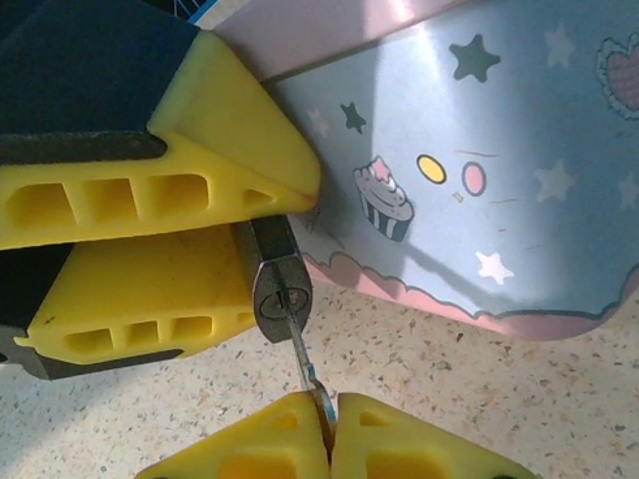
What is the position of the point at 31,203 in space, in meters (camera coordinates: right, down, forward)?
(-0.051, -0.006, 0.089)

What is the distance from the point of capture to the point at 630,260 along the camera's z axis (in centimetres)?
8.6

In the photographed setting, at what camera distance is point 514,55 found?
69 mm

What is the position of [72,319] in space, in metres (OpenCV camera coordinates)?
(-0.055, 0.018, 0.113)

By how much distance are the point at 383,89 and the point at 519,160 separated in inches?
0.95

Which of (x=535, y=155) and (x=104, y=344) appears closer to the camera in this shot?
(x=535, y=155)

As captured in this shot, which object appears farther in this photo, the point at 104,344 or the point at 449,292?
the point at 104,344

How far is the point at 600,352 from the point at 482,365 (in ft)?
0.12

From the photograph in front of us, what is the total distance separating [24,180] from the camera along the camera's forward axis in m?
0.08

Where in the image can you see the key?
(303, 359)

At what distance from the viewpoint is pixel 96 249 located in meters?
0.13

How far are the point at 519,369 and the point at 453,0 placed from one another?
0.13m

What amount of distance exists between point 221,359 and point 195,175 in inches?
6.24

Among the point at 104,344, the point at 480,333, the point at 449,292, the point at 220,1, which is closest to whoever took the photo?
the point at 449,292

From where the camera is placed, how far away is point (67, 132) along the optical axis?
0.252 feet

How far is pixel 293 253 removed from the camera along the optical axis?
98 mm

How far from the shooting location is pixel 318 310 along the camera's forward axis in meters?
0.23

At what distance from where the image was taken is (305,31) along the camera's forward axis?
0.284ft

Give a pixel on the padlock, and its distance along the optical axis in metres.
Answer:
(279,288), 0.103 metres
